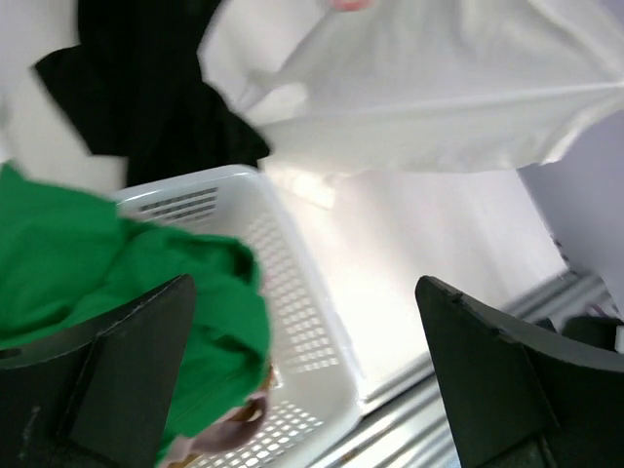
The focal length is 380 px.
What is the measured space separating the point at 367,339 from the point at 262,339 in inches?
8.76

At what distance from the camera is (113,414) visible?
0.289ft

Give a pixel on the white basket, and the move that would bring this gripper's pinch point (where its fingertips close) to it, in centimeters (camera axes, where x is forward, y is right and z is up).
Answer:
[200, 183], offset (19.4, -10.0, 6.8)

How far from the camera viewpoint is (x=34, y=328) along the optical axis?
254mm

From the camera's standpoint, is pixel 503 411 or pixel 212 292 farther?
pixel 212 292

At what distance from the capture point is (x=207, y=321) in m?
0.28

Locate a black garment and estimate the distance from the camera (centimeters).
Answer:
[146, 88], 32.4 centimeters

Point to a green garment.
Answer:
[117,282]

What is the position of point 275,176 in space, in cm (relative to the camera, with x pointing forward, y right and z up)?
(49.4, -4.9, 7.9)

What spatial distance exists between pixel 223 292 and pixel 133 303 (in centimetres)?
18.5

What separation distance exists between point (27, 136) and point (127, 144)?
0.12 m

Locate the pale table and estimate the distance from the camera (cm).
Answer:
[429, 234], 58.6 cm

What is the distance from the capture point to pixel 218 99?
17.17 inches

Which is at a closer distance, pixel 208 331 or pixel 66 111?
pixel 208 331

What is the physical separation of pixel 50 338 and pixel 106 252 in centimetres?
22.2

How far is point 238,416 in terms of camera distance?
1.108 feet

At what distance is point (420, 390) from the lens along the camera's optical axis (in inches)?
19.37

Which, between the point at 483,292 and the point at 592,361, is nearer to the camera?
the point at 592,361

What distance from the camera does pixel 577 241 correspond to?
0.76 metres

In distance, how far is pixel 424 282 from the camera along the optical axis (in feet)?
0.48

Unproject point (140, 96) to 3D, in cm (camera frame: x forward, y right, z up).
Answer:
(32.6, -14.9, 12.2)
